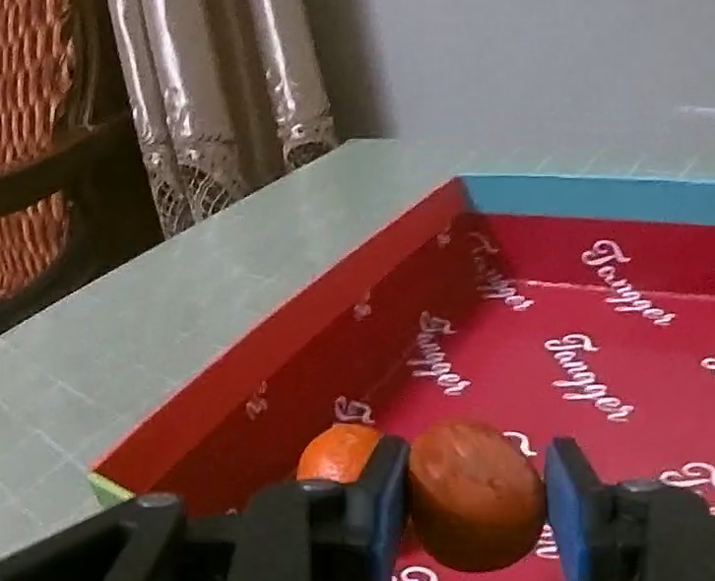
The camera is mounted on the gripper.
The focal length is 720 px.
Operator: Estimate the camera's range to the reddish-orange fruit @ (475,507). Measure in cm. A rough figure will do.
Robot: 12
Operator: The red-lined box @ (625,202) is further than the spot at pixel (422,488) by how much (cm)? A rough figure will do.
Robot: 19
Operator: Let me know how far beyond the spot at pixel (713,484) the spot at pixel (688,356) sits along the viewing direction. Measure in cm. A rough figure will do.
Robot: 7
Operator: When you look at this picture and think about how far things are from the camera, which would you say is nearer, the spot at pixel (356,288) or the spot at pixel (274,170)?
Robot: spot at pixel (356,288)
